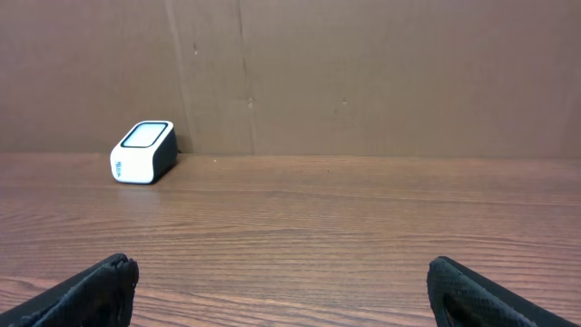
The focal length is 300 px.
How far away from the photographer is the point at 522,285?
1.014ft

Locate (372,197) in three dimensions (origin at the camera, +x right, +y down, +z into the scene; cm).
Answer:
(13.8, 5.7, 48.0)

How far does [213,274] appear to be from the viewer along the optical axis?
0.34 metres

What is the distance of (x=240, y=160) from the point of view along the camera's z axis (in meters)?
0.64

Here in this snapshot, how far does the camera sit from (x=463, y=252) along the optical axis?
1.172 feet

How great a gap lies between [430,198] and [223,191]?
346 mm

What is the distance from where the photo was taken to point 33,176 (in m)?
0.62

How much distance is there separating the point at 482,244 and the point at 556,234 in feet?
0.34

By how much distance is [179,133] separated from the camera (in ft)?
2.21

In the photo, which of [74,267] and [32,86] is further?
[32,86]

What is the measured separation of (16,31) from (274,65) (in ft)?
1.88

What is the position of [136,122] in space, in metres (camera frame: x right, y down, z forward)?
(-0.351, -0.093, 0.680)

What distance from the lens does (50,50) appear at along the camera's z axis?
0.64 meters

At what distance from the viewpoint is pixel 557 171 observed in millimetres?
530

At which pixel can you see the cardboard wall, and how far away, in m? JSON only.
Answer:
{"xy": [364, 74], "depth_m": 0.563}

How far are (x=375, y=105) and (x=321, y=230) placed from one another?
0.980 feet

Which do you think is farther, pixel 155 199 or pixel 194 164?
pixel 194 164

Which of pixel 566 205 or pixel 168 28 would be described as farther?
pixel 168 28
